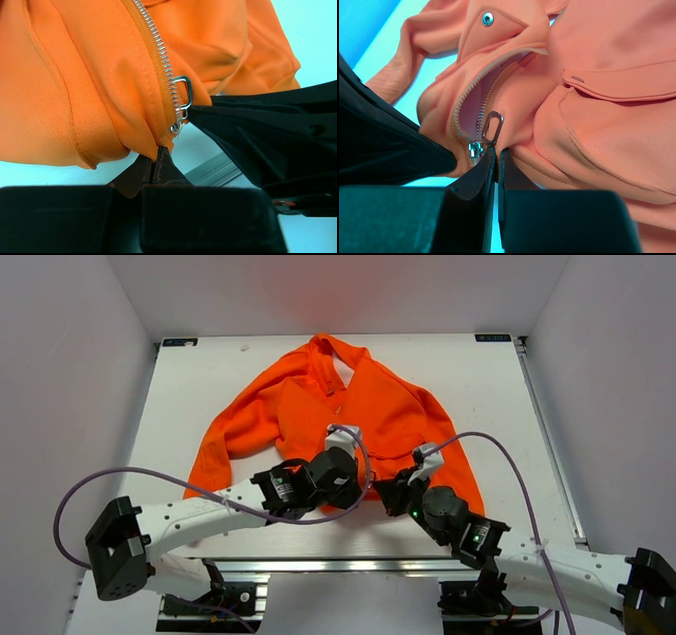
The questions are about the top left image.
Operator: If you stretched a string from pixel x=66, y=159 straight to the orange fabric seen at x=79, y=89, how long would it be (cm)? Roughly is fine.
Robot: 5 cm
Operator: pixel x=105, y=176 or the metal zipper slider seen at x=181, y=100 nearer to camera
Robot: the metal zipper slider seen at x=181, y=100
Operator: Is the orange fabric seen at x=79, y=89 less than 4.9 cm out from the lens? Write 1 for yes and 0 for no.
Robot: 0
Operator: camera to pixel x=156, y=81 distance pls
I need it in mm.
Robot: 120 mm
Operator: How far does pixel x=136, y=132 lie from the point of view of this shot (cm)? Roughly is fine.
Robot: 12 cm
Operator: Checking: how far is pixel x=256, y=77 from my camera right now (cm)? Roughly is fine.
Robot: 28 cm
